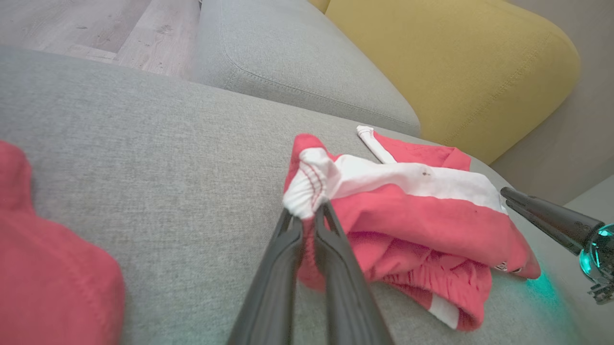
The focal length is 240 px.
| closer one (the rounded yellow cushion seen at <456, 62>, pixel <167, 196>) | Pixel <167, 196> |
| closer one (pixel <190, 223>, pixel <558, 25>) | Pixel <190, 223> |
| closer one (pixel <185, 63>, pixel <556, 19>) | Pixel <556, 19> |
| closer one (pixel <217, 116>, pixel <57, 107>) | Pixel <57, 107> |
